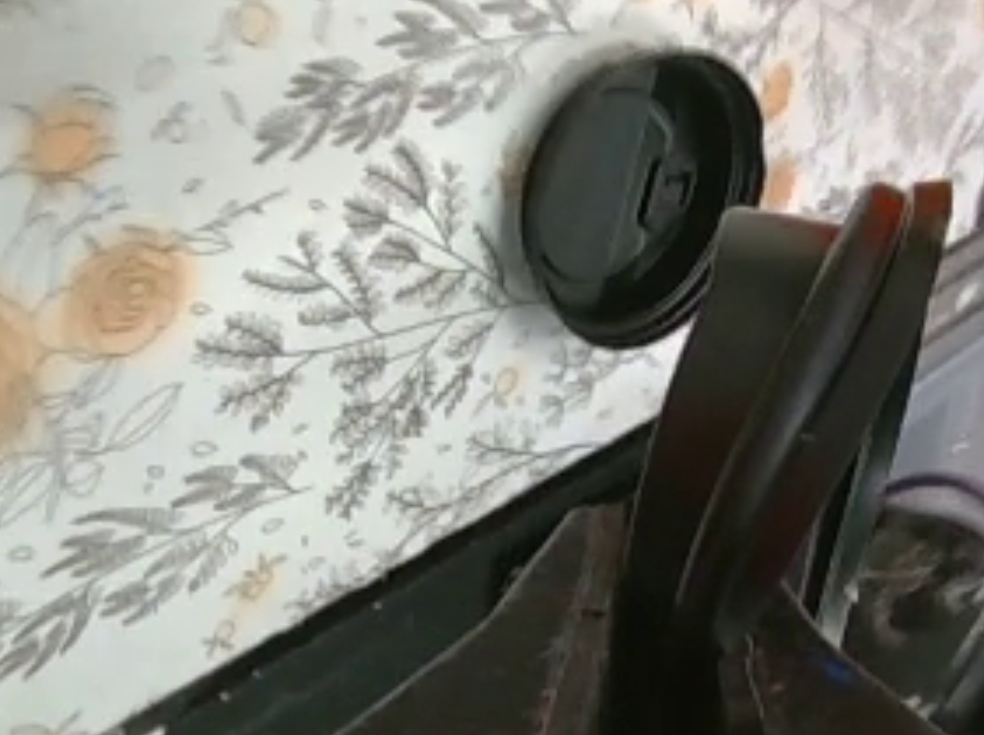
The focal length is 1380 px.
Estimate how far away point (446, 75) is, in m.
0.345
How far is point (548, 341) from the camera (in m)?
0.424
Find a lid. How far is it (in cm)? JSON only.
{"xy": [653, 148], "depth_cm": 41.1}
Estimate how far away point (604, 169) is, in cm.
39.9
